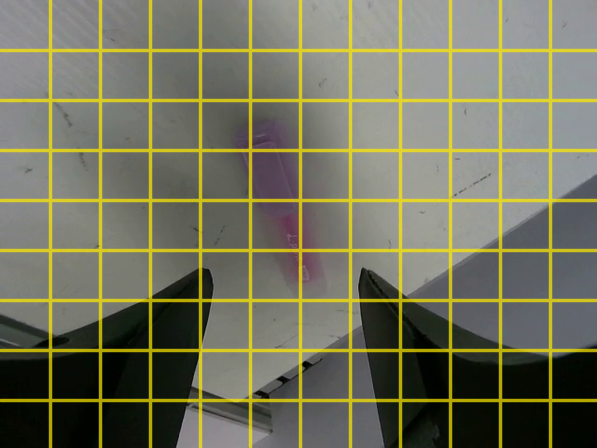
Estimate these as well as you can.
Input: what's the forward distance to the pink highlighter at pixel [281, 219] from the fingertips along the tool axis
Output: 4.6 cm
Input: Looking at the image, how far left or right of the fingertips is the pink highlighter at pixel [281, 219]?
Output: 0.3 cm to the left
